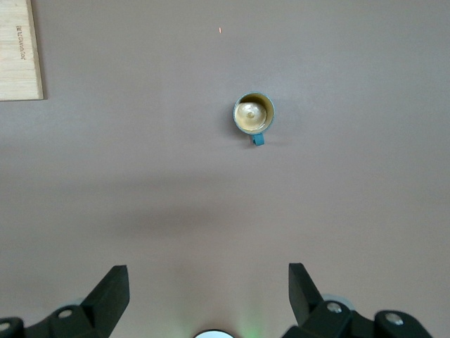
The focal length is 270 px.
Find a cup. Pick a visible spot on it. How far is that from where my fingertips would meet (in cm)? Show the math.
Where the fingertips would meet: at (208, 269), depth ≈ 16.4 cm
Cup: at (254, 112), depth ≈ 62.6 cm
Forward = object depth - fingertip depth = 62.6 - 16.4 = 46.2 cm
Right of the fingertips ≈ 7.4 cm
Down from the fingertips ≈ -19.2 cm
Total distance = √(forward² + right² + down²) = √(46.2² + 7.4² + (-19.2)²) = 50.6 cm
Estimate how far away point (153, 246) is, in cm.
68.4
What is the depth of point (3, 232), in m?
0.69
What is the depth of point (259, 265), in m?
0.69
